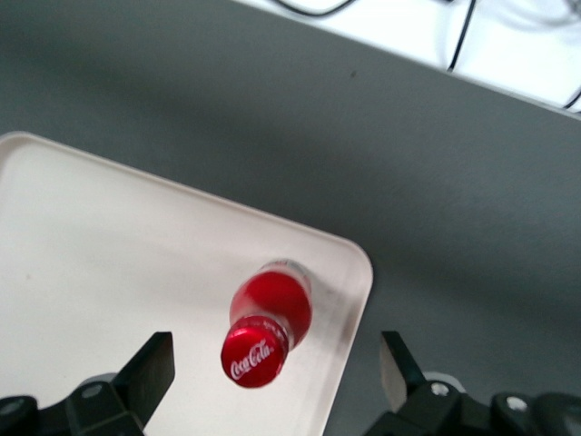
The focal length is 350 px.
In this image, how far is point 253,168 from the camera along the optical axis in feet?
1.109

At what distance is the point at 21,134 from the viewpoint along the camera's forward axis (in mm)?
338

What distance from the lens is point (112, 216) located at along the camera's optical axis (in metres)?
0.335

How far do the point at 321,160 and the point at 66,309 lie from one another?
0.282 meters

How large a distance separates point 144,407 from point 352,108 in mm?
303

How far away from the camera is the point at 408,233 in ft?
1.098

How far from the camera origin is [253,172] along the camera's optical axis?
0.338 meters

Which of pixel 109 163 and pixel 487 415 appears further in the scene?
pixel 109 163

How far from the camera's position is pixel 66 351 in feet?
1.077

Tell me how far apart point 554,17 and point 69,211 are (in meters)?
0.515

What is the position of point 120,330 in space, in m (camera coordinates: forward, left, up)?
(0.329, 0.165, -0.106)

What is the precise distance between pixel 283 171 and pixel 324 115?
6.8 centimetres

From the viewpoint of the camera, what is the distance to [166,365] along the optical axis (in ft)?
0.436

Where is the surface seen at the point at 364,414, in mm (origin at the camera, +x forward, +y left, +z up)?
(325, -65, -184)

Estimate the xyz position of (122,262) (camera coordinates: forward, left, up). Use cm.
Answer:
(33.3, 16.5, -4.2)

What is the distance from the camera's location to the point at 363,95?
1.122ft

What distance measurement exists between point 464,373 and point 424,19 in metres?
0.348

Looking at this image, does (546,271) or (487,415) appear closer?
(487,415)

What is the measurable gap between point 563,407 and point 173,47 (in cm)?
38.5

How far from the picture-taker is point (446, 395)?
0.091 meters
